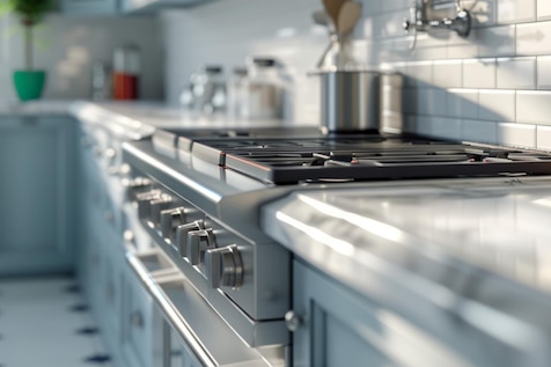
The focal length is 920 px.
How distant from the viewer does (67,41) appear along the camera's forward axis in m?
5.68

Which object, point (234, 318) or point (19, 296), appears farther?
point (19, 296)

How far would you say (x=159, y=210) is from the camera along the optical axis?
1854mm

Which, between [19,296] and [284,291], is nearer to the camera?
[284,291]

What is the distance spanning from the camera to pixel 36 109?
472cm

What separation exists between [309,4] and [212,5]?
1373 millimetres

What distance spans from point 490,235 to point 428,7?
140 cm

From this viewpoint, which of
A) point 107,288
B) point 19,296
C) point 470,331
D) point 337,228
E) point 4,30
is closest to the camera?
point 470,331

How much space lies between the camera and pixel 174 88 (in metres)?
5.27

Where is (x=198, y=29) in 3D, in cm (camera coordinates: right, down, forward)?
(-39, -78, 464)

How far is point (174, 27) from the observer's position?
17.4 ft

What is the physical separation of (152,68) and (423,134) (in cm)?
369

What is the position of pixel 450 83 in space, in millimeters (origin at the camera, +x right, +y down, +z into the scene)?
(409, -232, 2128)

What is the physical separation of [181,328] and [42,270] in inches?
138

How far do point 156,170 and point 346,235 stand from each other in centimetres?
100

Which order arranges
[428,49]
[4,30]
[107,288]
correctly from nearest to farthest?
[428,49]
[107,288]
[4,30]

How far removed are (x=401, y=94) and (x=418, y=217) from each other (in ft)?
4.80

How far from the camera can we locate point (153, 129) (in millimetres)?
2530

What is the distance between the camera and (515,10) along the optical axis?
1835mm

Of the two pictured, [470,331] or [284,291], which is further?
[284,291]

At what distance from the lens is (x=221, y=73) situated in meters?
4.13

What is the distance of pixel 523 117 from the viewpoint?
1829mm

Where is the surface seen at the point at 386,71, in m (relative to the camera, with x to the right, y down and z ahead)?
(0.30, -0.30, 2.47)
